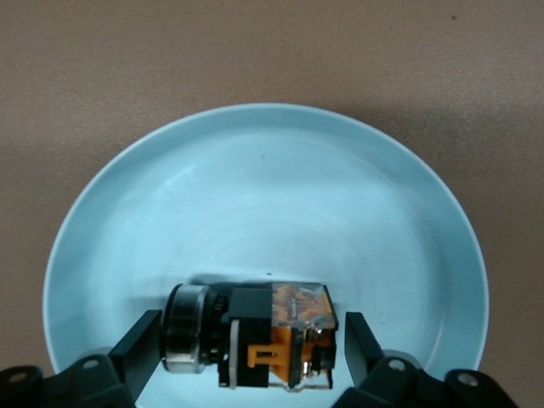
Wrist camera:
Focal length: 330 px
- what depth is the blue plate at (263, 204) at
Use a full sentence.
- Along the camera's viewing axis, the blue plate at (263, 204) is 140 mm out.
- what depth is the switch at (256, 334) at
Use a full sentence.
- Along the camera's viewing axis, the switch at (256, 334) is 121 mm out.
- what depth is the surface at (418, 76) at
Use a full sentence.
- Along the camera's viewing axis, the surface at (418, 76) is 137 mm out.
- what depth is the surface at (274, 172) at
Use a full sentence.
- Along the camera's viewing axis, the surface at (274, 172) is 136 mm out.
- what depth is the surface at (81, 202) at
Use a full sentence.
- Along the camera's viewing axis, the surface at (81, 202) is 124 mm out.
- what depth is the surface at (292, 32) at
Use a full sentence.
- Along the camera's viewing axis, the surface at (292, 32) is 132 mm out.
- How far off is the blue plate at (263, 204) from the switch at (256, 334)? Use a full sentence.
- Taking depth into account, the switch at (256, 334) and the blue plate at (263, 204) are 52 mm apart.
